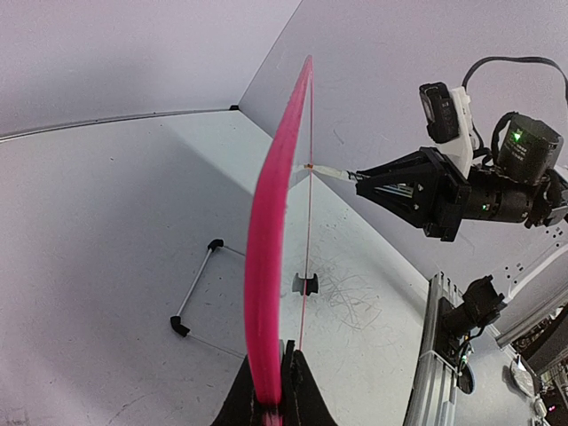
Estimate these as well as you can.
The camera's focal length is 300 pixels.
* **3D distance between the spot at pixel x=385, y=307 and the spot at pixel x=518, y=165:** 37.4 cm
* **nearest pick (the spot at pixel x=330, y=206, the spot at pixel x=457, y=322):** the spot at pixel x=457, y=322
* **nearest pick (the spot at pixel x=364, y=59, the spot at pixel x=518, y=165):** the spot at pixel x=518, y=165
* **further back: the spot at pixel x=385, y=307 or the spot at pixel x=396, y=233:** the spot at pixel x=396, y=233
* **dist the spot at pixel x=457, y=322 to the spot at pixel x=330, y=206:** 39.0 cm
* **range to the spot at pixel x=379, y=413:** 33.9 cm
